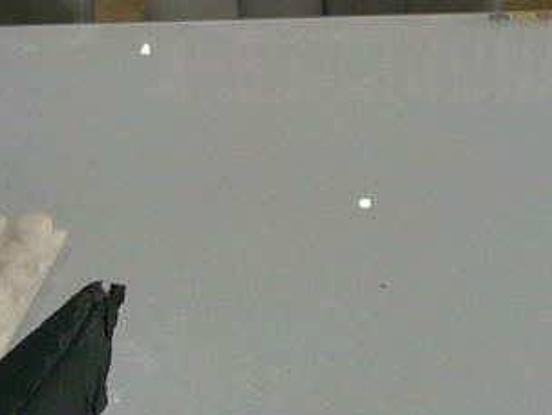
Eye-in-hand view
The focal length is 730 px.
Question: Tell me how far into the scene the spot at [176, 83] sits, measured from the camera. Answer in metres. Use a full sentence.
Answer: Measured from the camera, the spot at [176, 83] is 0.753m away.

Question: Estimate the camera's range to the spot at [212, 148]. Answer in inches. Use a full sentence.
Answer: The camera sees the spot at [212, 148] at a depth of 25.4in.

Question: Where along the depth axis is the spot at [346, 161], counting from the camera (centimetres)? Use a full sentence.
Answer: The spot at [346, 161] is at a depth of 61.7cm.

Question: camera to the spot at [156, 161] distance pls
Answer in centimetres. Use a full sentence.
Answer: The depth of the spot at [156, 161] is 63.2cm.

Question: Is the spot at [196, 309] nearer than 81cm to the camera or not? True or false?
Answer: True.

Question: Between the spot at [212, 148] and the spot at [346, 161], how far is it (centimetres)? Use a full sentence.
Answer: A straight line from the spot at [346, 161] to the spot at [212, 148] would be 11.9cm long.

